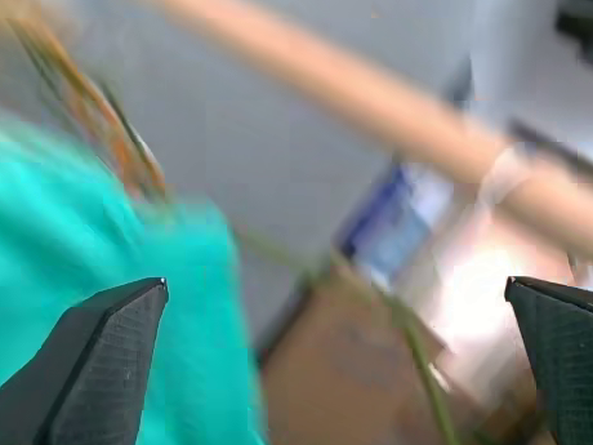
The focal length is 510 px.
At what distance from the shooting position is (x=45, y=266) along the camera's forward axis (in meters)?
0.12

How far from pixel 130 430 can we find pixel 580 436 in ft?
0.23

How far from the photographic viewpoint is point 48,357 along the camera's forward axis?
0.209 feet

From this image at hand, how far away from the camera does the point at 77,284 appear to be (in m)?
0.12

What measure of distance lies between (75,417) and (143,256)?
0.217 feet

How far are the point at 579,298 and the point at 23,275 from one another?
0.12 m

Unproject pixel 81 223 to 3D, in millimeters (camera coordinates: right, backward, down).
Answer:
(-52, -122, 0)

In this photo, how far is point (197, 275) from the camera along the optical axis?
0.410ft

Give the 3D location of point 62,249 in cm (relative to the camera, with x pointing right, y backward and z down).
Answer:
(-5.5, -11.8, 0.6)

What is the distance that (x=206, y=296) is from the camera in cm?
12.8

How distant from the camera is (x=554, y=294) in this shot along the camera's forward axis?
0.292 feet

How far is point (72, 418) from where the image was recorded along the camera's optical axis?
6.0 centimetres

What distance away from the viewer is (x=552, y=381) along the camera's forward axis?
86 millimetres

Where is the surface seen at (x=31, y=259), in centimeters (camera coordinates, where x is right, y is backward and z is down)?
(-6.2, -11.7, 0.9)

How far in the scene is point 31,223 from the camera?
116mm
